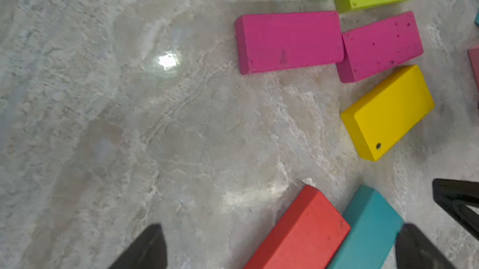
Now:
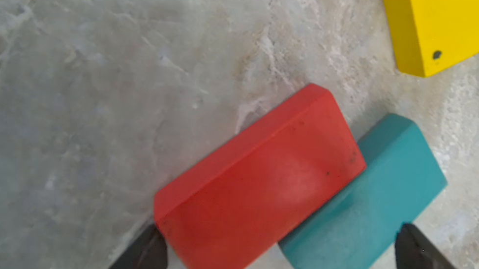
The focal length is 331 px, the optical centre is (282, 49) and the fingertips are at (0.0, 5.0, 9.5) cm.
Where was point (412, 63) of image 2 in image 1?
[366, 154]
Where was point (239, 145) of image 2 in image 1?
[276, 234]
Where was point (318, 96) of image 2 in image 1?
[314, 194]
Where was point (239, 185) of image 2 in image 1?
[280, 260]
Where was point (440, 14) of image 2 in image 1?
[374, 123]
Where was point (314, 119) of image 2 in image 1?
[314, 209]
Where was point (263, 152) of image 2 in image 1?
[290, 237]
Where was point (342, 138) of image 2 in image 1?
[332, 215]
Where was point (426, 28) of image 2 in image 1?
[368, 133]
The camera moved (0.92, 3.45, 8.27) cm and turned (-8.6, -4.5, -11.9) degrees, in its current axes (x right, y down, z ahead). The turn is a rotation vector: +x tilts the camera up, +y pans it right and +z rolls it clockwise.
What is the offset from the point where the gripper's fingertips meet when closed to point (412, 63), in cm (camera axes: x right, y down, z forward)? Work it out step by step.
In image 1: (366, 154)
Lens distortion: small, but non-square pixels can throw off triangulation
Estimated depth ≈ 11.9 cm
Right of the camera = (x - centre x) × depth / focal length = (412 - 282) × 11.9 / 331 = 4.7 cm
Down from the camera = (y - centre y) × depth / focal length = (63 - 49) × 11.9 / 331 = 0.5 cm
Offset = (right, down, depth) - fingertips = (4.7, 0.5, 11.9) - (0.0, 5.0, 9.5) = (4.7, -4.5, 2.4) cm
Would the fingertips close on that exact spot? no
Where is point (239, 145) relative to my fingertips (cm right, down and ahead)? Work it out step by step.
In image 1: (276, 234)
Lens distortion: small, but non-square pixels can throw off triangulation
Estimated depth ≈ 10.2 cm
Right of the camera ≈ -1.3 cm
Down from the camera ≈ 2.8 cm
Offset = (right, down, depth) - fingertips = (-1.3, 2.8, 10.2) - (0.0, 5.0, 9.5) = (-1.3, -2.2, 0.7) cm
Would the fingertips close on that exact spot? no
